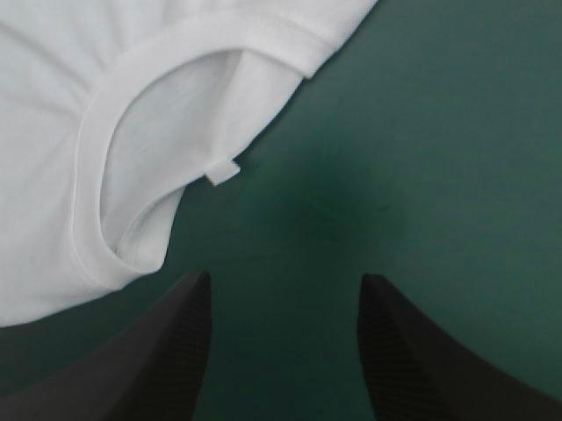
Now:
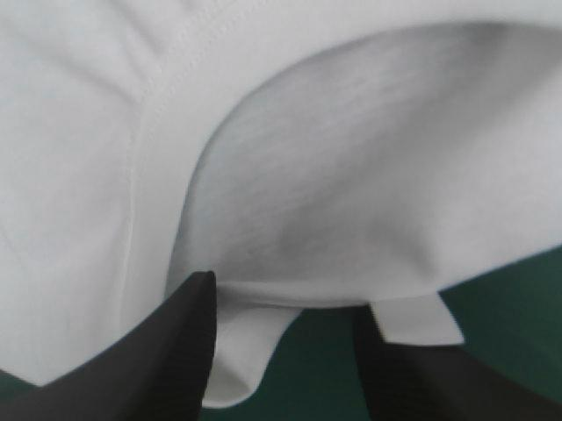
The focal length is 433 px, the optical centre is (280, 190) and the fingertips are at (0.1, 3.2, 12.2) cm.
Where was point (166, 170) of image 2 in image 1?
[93, 147]
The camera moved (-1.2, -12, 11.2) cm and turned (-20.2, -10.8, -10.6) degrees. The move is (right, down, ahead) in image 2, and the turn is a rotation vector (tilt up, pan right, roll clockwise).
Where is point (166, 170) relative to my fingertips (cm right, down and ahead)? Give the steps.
Same point in image 1: (93, 147)
Lens distortion: small
Corrected for the turn = (93, 147) rotated by (20.2, 10.8, 10.6) degrees = (194, -41)
Shift in y = -41 - 170 = -211 px
Pixels from centre = -41 - 190 = -231 px
Depth = (focal length * move down - pixels from centre * move ahead) / shift = (433 * (-12) - (-231) * 11.2) / (-211) = (-5196 - (-2587.2)) / (-211) = -2608.8 / (-211) = 12.4 cm
Right of the camera = (x - centre x) * depth / focal length = (166 - 280) * 12.4 / 433 = -3.3 cm
Down from the camera = (y - centre y) * depth / focal length = (170 - 190) * 12.4 / 433 = -0.6 cm
Offset = (right, down, depth) - fingertips = (-3.3, -0.6, 12.4) - (0.1, 3.2, 12.2) = (-3.4, -3.8, 0.2) cm
Between the fingers? no
